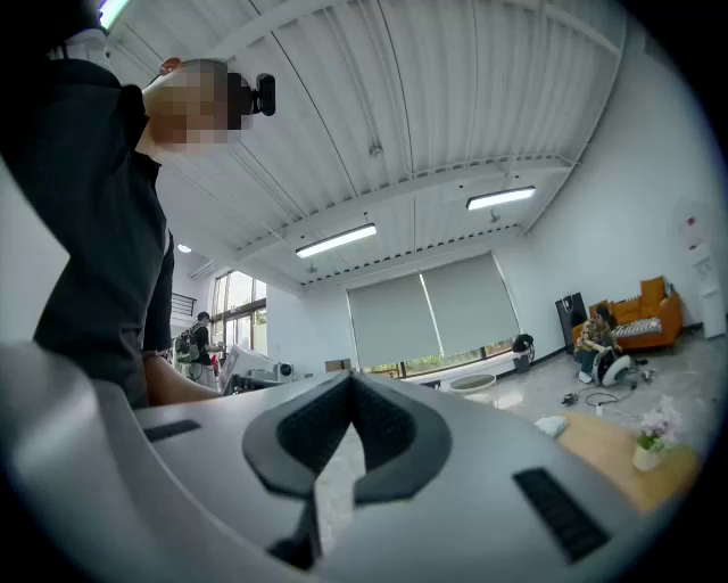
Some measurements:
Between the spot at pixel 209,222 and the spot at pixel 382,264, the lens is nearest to the spot at pixel 209,222.
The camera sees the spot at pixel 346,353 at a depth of 12.4 ft.
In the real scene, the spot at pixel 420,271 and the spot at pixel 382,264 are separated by 3.0 ft, point to point.
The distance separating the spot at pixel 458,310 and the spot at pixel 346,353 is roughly 8.9 ft.
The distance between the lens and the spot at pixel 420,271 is 12.7 ft.
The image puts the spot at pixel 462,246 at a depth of 11.4 ft.
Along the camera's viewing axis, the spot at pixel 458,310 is 11.2 ft out.
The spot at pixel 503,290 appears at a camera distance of 10.4 ft.
